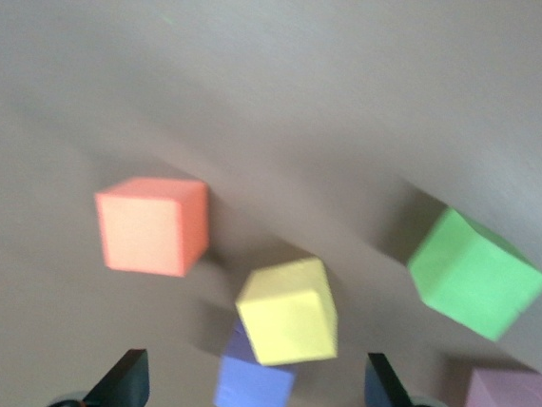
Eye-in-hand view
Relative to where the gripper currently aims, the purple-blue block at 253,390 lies 0.5 inches left and 3.3 inches down.
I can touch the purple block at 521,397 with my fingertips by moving 8.5 inches right, 3.6 inches down and 5.6 inches forward.
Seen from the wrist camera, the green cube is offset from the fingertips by 5.5 inches right.
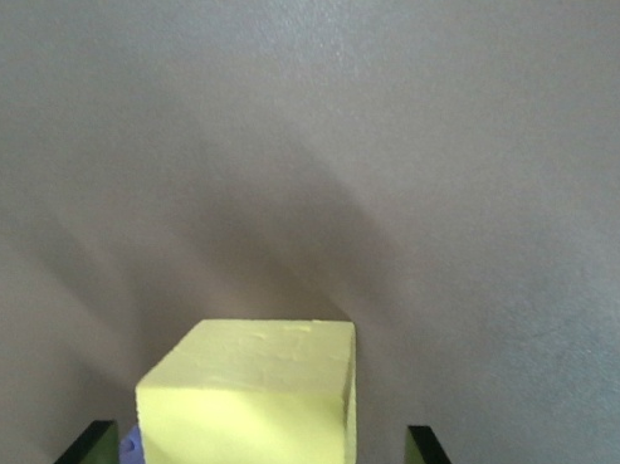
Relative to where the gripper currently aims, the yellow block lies 0.1 inches left and 0.9 inches up.
